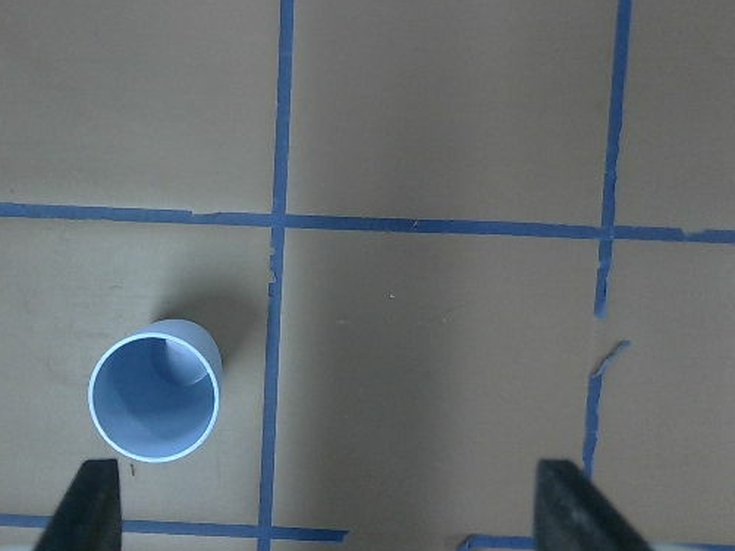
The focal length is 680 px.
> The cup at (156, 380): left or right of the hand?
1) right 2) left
2
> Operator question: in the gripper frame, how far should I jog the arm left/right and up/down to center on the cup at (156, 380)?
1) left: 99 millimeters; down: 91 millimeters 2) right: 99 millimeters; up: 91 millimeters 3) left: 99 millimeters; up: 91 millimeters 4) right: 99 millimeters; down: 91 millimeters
1
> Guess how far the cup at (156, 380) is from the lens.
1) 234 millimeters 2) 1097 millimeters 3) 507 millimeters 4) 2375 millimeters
3
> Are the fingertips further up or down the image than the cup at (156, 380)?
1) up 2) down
2
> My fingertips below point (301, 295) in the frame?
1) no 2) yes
2
